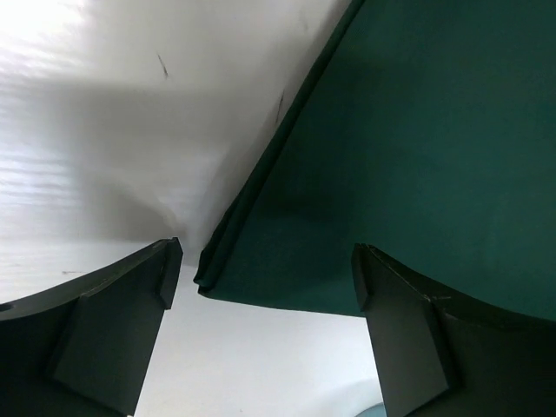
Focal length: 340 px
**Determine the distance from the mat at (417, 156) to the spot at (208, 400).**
213 mm.

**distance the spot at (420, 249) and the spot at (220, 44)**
166 mm.

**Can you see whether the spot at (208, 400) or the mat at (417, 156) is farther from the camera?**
The spot at (208, 400).

